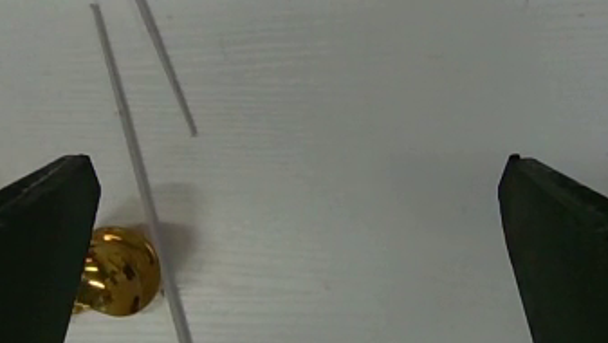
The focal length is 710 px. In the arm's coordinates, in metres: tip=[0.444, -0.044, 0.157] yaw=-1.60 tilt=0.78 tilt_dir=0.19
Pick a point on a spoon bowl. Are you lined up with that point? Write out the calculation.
Spoon bowl: at (119, 271)
Spot straight below the gripper: (374, 86)
Offset right in the image ~ -0.108 m
Offset up in the image ~ -0.080 m
Image right, in the arm's axes = (cos(yaw), sin(yaw)) = (cos(-1.60), sin(-1.60)) = (-0.029, -1.000)
Image up, in the arm's axes = (-sin(yaw), cos(yaw)) = (1.000, -0.029)
Move = offset right * image right + offset up * image up = -0.108 * (-0.029, -1.000) + (-0.080) * (1.000, -0.029) = (-0.077, 0.110) m
New position = tip + move = (0.444, -0.044) + (-0.077, 0.110) = (0.367, 0.066) m
Distance to move = sqrt((-0.077)**2 + 0.110**2) = 0.134 m
Lined up (within 0.02 m)? 0.134 >= 0.02, so no
